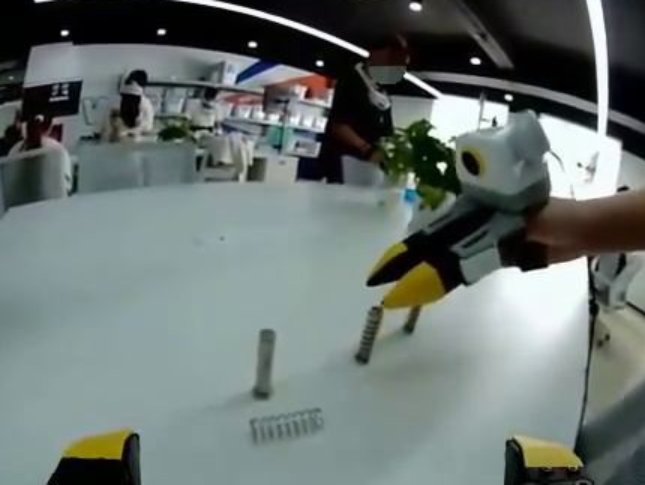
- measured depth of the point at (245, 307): 0.3 m
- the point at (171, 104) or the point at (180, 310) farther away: the point at (171, 104)
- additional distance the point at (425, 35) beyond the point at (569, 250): 3.6 m
